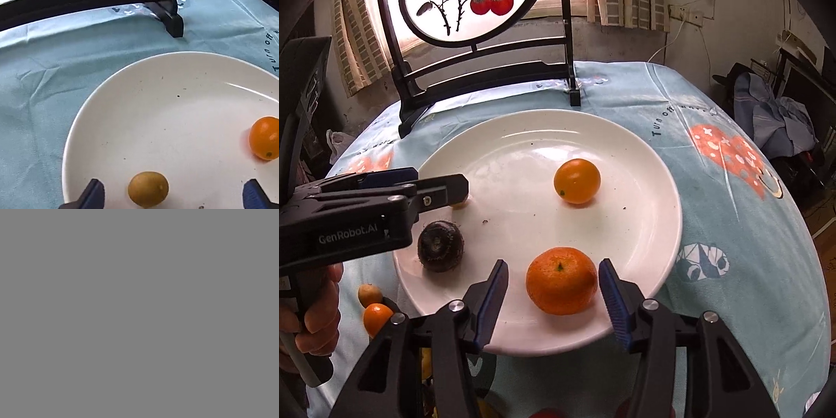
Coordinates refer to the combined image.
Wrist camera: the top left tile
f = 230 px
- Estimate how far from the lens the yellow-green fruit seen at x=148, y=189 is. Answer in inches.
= 5.7
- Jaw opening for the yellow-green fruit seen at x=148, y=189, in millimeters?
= 28
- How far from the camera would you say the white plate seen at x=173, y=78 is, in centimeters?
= 23.5
